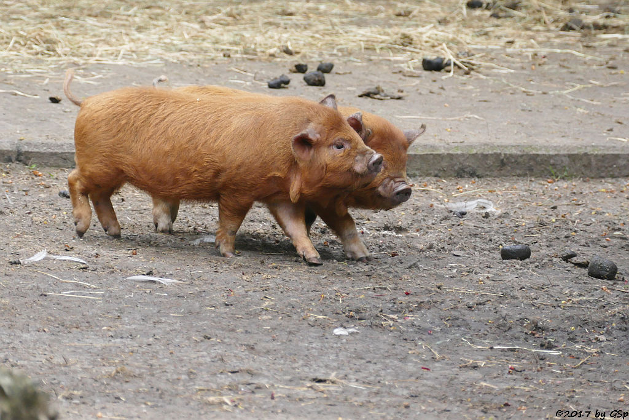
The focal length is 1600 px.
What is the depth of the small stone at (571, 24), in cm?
2539.1
